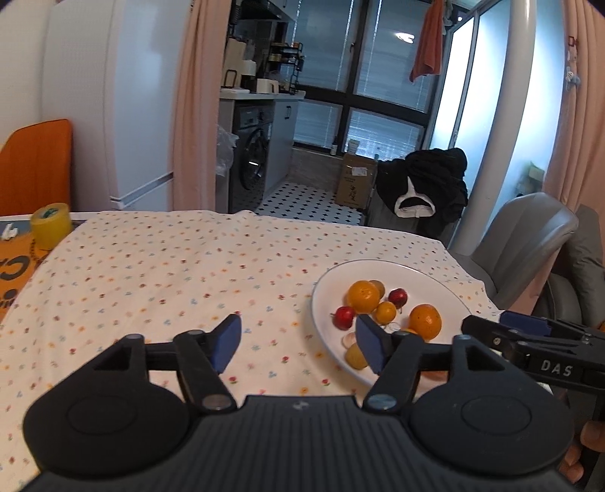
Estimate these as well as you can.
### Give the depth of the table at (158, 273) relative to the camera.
0.34 m

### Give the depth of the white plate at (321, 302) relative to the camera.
0.30 m

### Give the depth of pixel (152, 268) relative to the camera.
0.34 m

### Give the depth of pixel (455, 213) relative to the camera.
1.09 m

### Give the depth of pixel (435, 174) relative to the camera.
1.09 m

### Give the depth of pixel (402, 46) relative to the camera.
2.01 m

